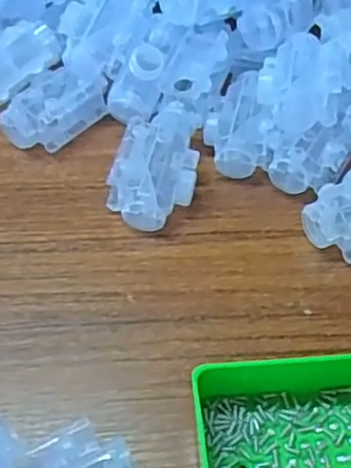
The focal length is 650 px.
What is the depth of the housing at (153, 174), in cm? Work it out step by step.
Opposite edges: (179, 103), (136, 229)
Real span ≈ 7.6 cm
Apparent span = √((179 − 136)² + (229 − 103)²) = 133 px
Depth = focal length × real span / apparent span = 650 × 7.6 / 133 = 37.1 cm
